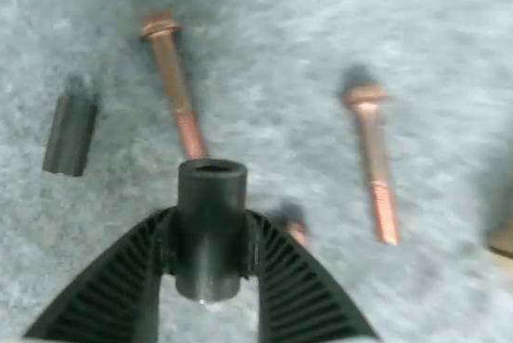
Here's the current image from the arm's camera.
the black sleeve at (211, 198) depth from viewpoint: 11.4 centimeters
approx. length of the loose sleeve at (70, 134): 4.7 centimeters
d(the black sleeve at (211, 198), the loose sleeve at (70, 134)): 10.1 centimeters
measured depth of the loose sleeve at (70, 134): 18.8 centimeters
